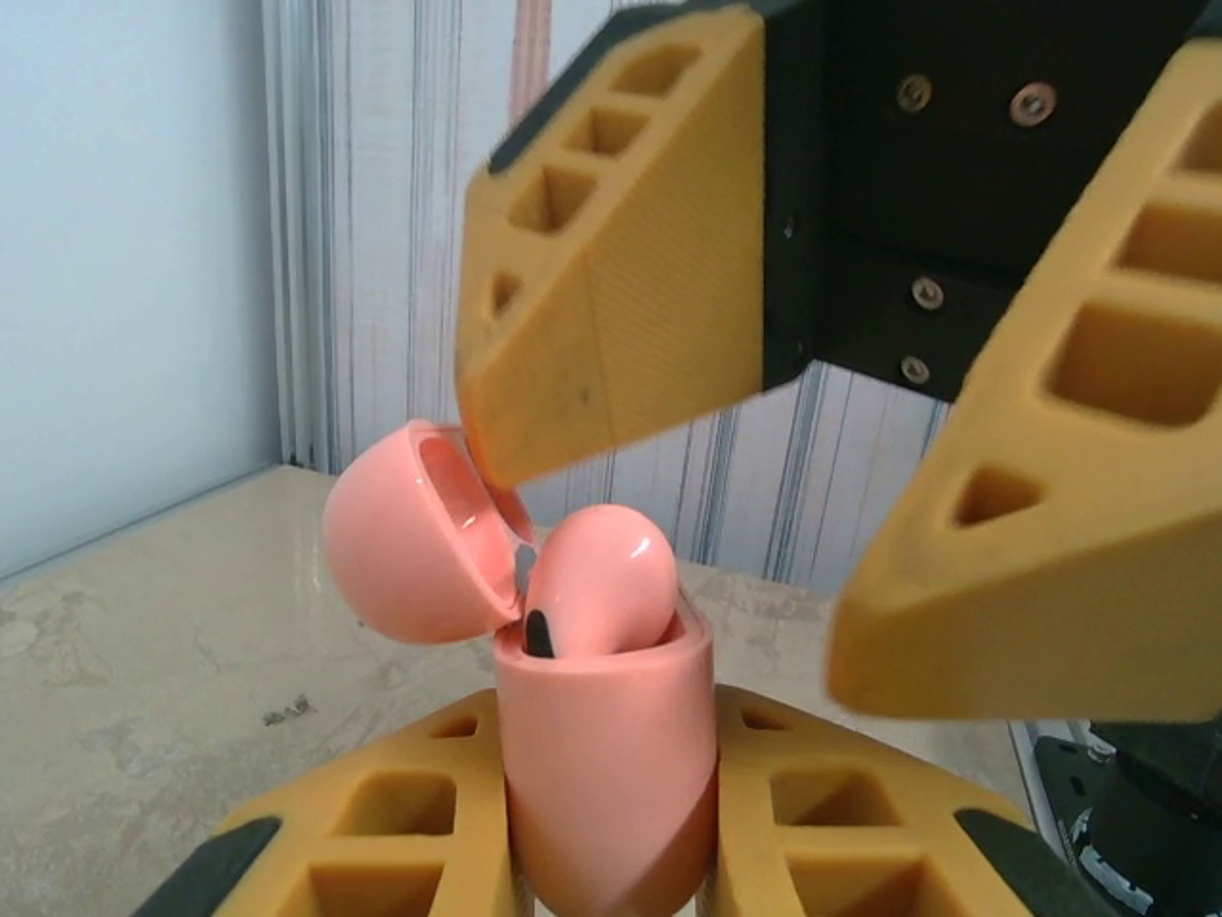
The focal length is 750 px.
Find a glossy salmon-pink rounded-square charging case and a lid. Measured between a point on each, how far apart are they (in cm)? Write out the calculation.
Glossy salmon-pink rounded-square charging case: pixel (608, 726), depth ≈ 6.3 cm
Lid: pixel (422, 539), depth ≈ 6.7 cm
Gap across the image ≈ 2.3 cm
Depth gap = 6.7 - 6.3 = 0.4 cm
Straight-line distance = sqrt(gap across the image^2 + depth gap^2) = sqrt(2.3^2 + 0.4^2) = 2.3 cm
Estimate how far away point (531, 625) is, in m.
0.07
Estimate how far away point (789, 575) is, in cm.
73.6
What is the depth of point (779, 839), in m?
0.06
